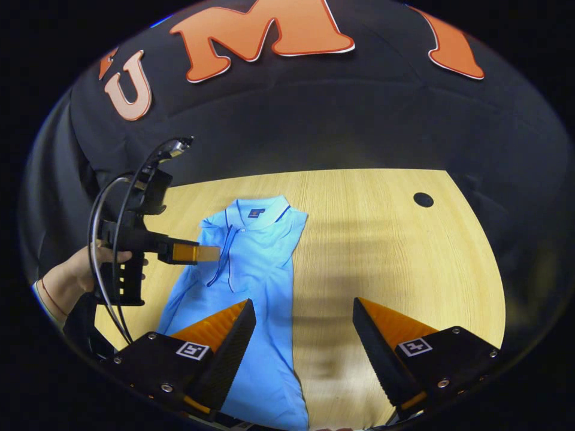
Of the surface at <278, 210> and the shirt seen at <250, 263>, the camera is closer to the shirt seen at <250, 263>.
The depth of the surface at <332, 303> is 284 mm.
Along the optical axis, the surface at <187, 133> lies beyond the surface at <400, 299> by 219 mm.
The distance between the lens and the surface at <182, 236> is 489 mm.
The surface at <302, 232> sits 414 mm from the camera.
